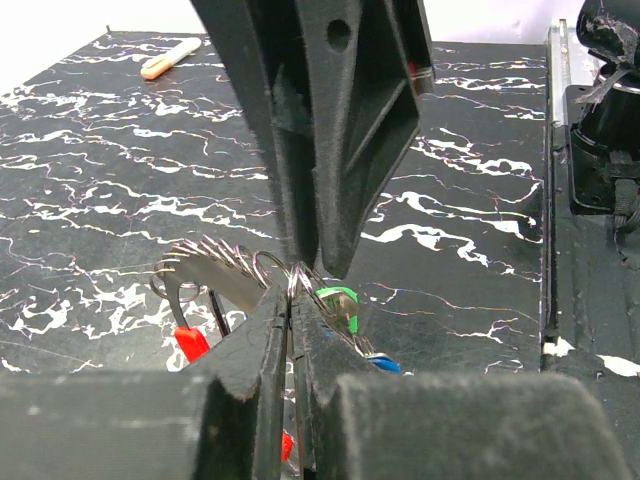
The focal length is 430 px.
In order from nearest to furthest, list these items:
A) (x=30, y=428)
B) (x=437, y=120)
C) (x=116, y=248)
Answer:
(x=30, y=428), (x=116, y=248), (x=437, y=120)

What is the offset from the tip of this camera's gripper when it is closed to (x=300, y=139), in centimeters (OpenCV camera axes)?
(0.3, -5.6, 1.1)

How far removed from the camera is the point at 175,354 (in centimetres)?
27.4

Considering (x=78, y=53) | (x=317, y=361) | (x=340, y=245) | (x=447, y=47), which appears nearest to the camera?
(x=317, y=361)

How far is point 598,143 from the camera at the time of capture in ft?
1.238

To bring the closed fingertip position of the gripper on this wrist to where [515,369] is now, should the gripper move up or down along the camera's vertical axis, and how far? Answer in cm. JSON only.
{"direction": "down", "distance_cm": 5.5}

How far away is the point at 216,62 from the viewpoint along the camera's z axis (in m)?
0.606

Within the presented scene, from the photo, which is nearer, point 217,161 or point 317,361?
point 317,361

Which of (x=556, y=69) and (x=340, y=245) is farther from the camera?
(x=556, y=69)

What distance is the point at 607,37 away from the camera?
32.4 cm

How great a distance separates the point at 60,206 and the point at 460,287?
0.361 metres

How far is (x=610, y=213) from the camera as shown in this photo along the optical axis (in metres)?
0.340

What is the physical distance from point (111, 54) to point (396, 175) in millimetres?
543

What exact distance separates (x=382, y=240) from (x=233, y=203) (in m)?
0.136

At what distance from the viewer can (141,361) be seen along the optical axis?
27.2cm

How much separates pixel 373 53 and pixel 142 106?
1.491 feet

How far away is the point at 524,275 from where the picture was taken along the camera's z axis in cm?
30.1

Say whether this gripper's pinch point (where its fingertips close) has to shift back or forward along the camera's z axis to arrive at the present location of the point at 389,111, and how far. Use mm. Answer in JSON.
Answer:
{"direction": "forward", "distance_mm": 27}

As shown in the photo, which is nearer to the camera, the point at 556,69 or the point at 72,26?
the point at 556,69

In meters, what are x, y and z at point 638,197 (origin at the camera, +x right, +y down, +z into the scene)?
(0.236, -0.031, 0.330)

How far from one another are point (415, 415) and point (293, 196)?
12.8 cm

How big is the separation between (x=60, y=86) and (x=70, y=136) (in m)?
0.168

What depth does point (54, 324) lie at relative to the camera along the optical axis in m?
0.298

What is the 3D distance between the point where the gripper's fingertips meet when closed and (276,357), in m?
0.063

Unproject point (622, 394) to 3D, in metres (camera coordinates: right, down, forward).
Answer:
(0.166, 0.085, 0.243)

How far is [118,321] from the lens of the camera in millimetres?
296

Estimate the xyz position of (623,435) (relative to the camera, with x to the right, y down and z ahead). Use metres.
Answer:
(0.156, 0.101, 0.228)
